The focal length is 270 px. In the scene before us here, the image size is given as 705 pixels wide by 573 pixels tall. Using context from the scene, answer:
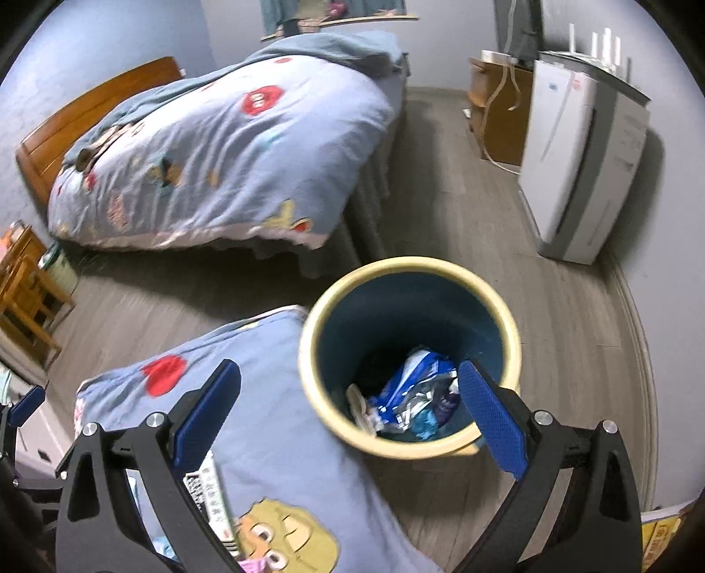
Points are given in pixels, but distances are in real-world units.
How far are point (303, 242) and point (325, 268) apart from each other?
215 millimetres

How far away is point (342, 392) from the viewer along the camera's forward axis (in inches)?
16.40

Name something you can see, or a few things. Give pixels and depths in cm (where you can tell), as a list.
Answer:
- blue cartoon cloth [282, 423]: 28.0 cm
- yellow-rimmed blue trash bin [506, 308]
- white air purifier [577, 168]
- blue wipes pack [414, 384]: 42.1 cm
- wooden cabinet [493, 110]: 87.3 cm

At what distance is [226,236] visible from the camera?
0.454m

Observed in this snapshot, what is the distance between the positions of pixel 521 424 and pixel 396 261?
0.321 m

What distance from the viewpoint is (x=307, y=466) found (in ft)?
0.808

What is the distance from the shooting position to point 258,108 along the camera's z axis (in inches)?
14.43

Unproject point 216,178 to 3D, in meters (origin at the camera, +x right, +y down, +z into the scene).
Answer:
(-0.250, -0.208, 0.439)

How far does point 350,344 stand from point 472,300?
0.666ft

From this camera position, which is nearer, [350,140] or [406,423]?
[350,140]

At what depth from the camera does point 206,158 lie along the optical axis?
0.434 m

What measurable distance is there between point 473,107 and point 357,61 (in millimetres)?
1096

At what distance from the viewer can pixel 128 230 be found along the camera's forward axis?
0.640 meters

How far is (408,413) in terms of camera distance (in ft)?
1.368

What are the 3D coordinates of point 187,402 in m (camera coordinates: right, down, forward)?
(-0.055, 0.038, 0.074)

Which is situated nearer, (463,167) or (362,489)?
(362,489)

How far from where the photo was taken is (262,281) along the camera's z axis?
0.749m

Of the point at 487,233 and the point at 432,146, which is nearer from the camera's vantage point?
the point at 487,233
